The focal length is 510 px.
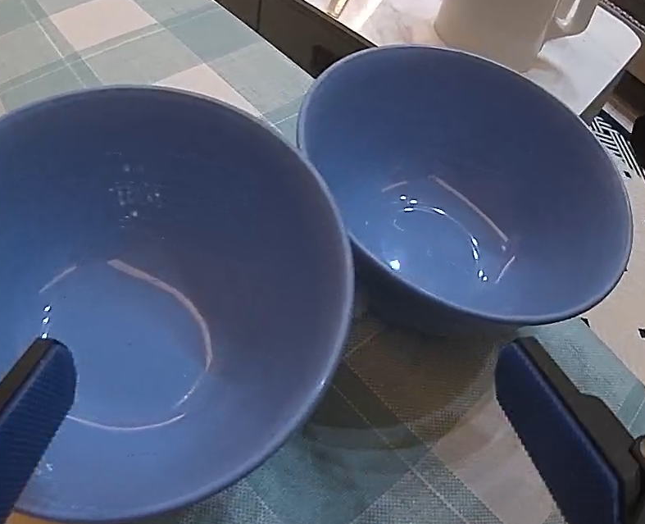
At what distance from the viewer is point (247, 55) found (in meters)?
0.364

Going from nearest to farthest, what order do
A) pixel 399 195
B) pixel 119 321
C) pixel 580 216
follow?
pixel 119 321
pixel 580 216
pixel 399 195

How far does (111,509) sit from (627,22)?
1.490 m

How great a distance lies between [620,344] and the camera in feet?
2.622

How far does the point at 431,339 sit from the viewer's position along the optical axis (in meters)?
0.259

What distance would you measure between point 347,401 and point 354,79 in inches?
6.27

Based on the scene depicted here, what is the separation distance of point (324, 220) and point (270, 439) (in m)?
0.077

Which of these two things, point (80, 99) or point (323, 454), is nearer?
point (80, 99)

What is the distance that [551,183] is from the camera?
0.847ft

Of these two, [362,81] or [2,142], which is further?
[362,81]

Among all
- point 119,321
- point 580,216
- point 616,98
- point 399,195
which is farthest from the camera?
point 616,98

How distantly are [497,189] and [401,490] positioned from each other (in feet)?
0.567

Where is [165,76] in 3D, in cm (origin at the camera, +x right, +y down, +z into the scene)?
(-11.5, -13.4, 33.7)

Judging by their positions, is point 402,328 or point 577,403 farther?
point 402,328

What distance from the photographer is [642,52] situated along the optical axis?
1.098 m

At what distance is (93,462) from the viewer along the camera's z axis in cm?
15.1

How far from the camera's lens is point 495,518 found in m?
0.210

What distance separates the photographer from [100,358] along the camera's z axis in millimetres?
202

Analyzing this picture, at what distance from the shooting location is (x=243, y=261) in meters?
0.210

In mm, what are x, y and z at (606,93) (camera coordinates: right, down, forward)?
(440, -239, 649)

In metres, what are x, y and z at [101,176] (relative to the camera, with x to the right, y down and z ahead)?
(-0.098, -0.036, 0.206)

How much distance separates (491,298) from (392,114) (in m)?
0.112

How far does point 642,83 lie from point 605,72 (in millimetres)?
760
